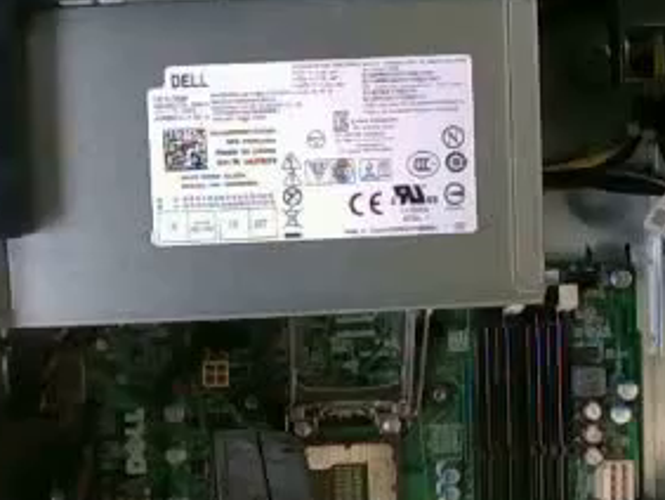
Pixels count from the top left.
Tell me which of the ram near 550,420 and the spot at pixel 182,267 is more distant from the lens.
The ram near 550,420, by depth.

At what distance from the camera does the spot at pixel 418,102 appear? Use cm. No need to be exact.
About 23 cm from the camera.

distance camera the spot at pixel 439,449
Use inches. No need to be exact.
15 in or so.

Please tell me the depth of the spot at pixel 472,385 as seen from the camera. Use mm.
Estimated at 386 mm.

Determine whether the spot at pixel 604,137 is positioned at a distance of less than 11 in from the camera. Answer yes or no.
No.

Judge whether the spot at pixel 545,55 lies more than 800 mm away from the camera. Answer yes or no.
No.

